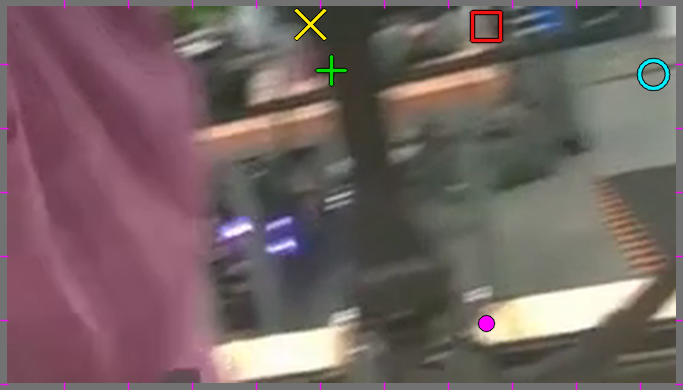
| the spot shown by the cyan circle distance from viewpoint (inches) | 171.8 |
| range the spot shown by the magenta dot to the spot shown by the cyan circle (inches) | 154.7 |
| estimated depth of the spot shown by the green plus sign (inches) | 20.8 |
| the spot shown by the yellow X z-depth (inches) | 20.2 |
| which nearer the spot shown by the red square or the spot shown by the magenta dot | spot shown by the magenta dot |
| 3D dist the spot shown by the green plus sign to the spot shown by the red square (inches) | 69.2 |
